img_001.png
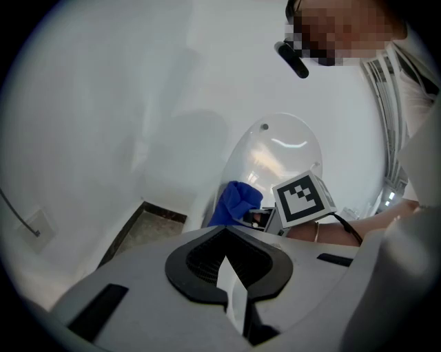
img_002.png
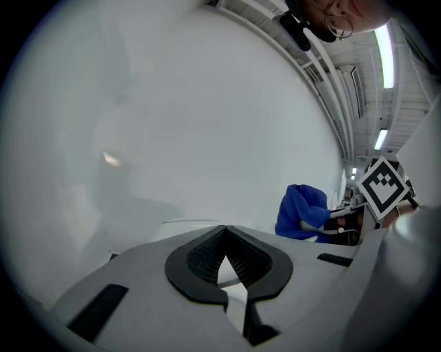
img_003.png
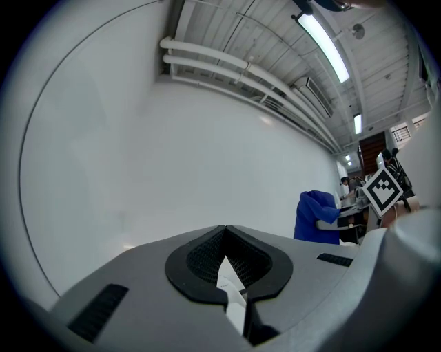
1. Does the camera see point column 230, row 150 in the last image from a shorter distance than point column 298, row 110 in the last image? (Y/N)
Y.
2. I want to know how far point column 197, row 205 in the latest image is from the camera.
83.3 centimetres.
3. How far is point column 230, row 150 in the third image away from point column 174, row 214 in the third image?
80.8 centimetres.
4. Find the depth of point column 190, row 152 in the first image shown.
54.5 centimetres.
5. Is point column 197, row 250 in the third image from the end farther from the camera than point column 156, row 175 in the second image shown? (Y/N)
N.
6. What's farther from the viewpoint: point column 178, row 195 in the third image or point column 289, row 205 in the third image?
Point column 289, row 205 in the third image.
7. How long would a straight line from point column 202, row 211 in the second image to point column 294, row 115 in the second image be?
130.4 centimetres.
